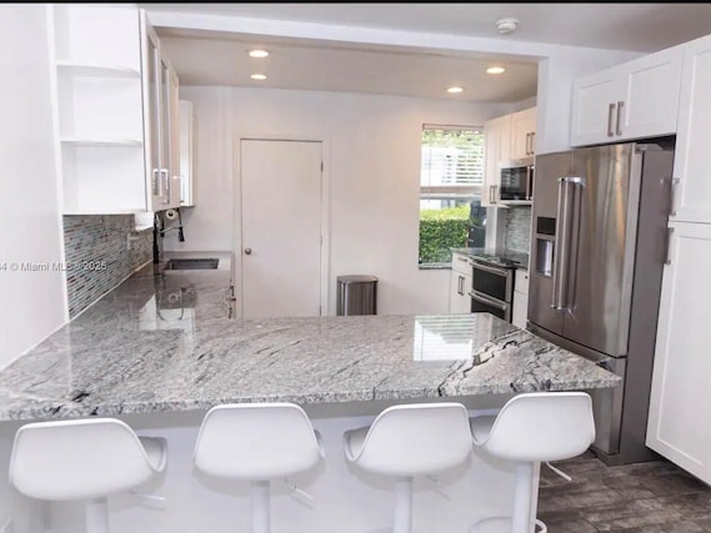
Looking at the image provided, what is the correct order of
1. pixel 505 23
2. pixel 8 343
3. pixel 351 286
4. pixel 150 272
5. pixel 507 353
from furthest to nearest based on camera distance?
1. pixel 351 286
2. pixel 150 272
3. pixel 505 23
4. pixel 507 353
5. pixel 8 343

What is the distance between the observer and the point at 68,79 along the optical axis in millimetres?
1934

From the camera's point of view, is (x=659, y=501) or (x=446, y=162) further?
(x=446, y=162)

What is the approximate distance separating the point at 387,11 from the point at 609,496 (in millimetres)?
2393

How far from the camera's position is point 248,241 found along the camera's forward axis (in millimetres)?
4579

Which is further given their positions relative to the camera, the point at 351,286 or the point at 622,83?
the point at 351,286

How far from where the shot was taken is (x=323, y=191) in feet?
15.4

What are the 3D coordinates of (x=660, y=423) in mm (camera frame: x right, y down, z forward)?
(1529, 790, 2584)

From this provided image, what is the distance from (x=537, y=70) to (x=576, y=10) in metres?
2.58

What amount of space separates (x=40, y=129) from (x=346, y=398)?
1.33m

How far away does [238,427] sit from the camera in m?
1.32

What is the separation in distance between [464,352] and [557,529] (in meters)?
0.99

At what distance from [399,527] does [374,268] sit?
129 inches

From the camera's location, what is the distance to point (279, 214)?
15.2 feet

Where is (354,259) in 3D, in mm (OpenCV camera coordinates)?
(-12, -70, 4797)

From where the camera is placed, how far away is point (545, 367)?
1.66 m

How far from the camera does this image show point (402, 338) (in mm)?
1952

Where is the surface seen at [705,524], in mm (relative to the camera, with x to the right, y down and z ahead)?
(1495, 1106, 2204)

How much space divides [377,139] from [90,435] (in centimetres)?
389

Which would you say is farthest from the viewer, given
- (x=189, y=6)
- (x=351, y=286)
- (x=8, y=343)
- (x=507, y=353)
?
(x=351, y=286)

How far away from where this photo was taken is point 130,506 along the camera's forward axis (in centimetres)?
176

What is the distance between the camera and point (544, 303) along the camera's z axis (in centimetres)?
311

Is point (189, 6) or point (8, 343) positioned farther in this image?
point (8, 343)
